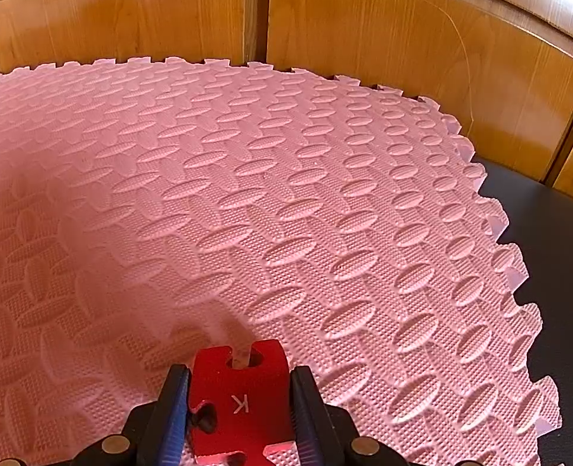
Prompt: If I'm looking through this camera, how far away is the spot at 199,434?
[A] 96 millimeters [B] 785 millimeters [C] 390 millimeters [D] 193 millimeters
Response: [A] 96 millimeters

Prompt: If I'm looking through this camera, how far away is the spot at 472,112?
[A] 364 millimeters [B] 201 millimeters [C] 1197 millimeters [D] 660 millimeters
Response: [A] 364 millimeters

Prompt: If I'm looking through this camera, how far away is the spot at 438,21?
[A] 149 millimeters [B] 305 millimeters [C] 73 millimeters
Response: [B] 305 millimeters

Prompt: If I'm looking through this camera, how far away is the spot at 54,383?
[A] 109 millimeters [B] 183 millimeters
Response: [A] 109 millimeters

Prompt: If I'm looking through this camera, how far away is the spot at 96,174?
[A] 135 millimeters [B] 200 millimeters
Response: [B] 200 millimeters

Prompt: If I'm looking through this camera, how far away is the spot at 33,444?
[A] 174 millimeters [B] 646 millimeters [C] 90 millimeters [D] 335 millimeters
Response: [C] 90 millimeters

